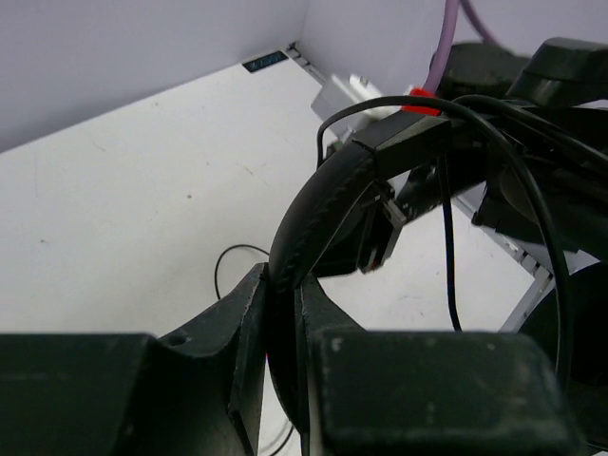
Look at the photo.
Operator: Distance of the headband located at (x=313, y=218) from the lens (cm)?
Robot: That's 11.5 cm.
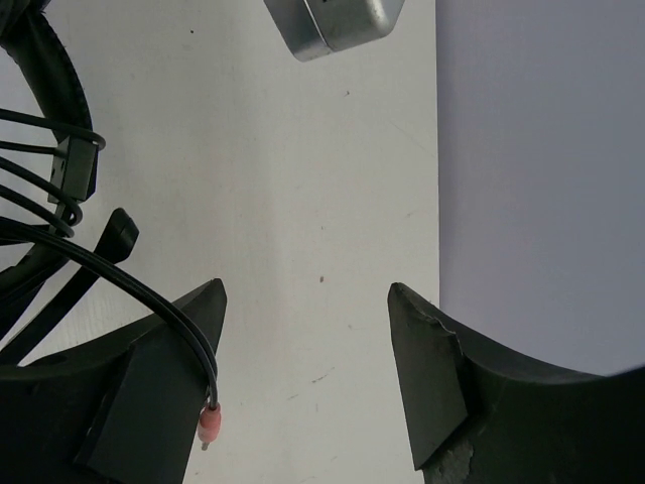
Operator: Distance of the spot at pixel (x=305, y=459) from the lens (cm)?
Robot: That's 43.1 cm.
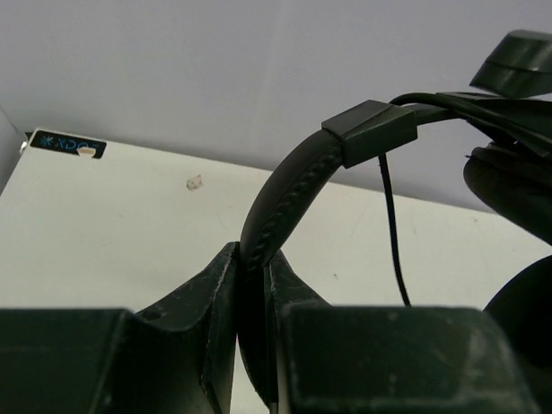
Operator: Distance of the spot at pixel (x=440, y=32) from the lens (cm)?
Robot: That's 37.8 cm.
